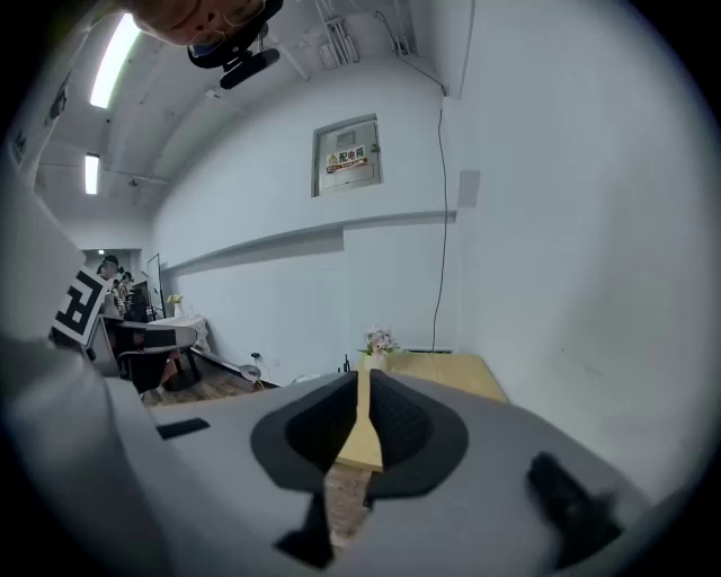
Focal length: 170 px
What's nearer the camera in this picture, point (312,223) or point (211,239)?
point (312,223)
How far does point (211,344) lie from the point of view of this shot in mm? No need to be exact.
1848 mm
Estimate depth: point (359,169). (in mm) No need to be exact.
917 mm
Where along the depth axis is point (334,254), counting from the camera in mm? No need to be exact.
1130 mm
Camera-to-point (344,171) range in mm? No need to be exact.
946 mm
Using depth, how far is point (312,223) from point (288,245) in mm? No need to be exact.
356 mm
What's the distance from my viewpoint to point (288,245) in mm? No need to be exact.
1231 mm
